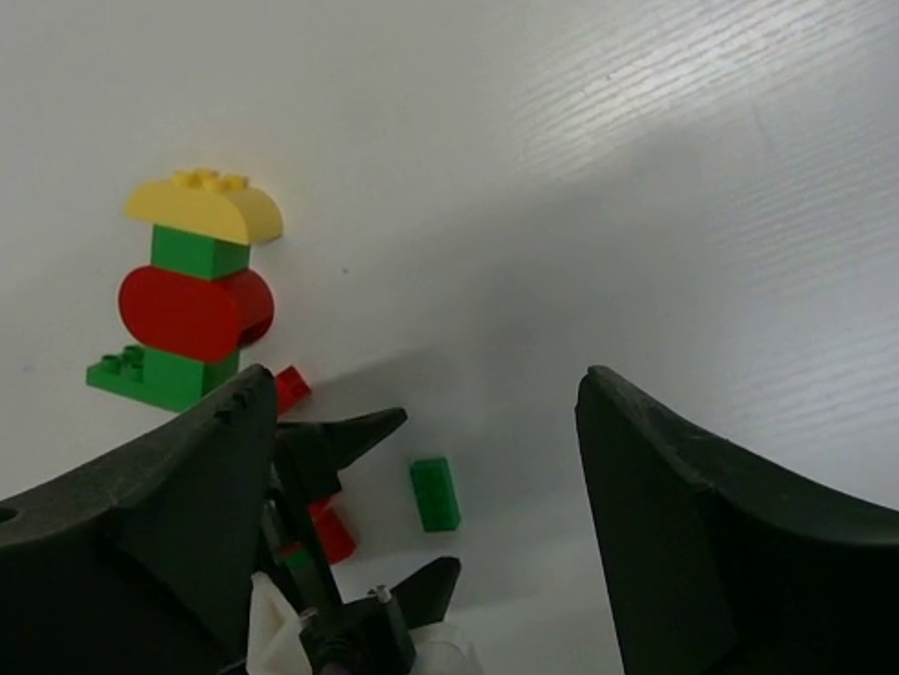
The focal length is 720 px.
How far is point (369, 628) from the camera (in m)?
0.166
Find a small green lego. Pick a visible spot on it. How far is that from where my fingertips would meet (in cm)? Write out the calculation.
Where the fingertips would meet: pixel (424, 382), depth: about 14.9 cm
Small green lego: pixel (432, 479), depth: about 32.6 cm
Ahead = object depth - fingertip depth = 32.6 - 14.9 = 17.7 cm
Right of the fingertips: about 0.1 cm
Down from the fingertips: about 7.2 cm
Total distance = sqrt(ahead^2 + right^2 + down^2) = sqrt(17.7^2 + 0.1^2 + 7.2^2) = 19.1 cm
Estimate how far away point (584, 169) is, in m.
0.288
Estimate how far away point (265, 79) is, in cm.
31.9
